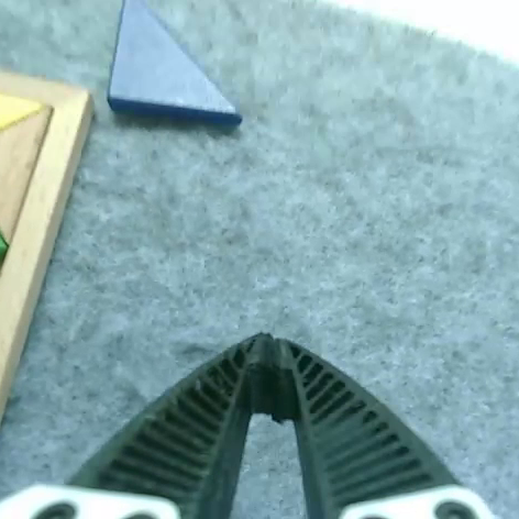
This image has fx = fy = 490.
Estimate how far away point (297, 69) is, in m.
0.200
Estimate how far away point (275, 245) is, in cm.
17.8
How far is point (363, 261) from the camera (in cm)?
18.3
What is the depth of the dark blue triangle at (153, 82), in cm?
19.5
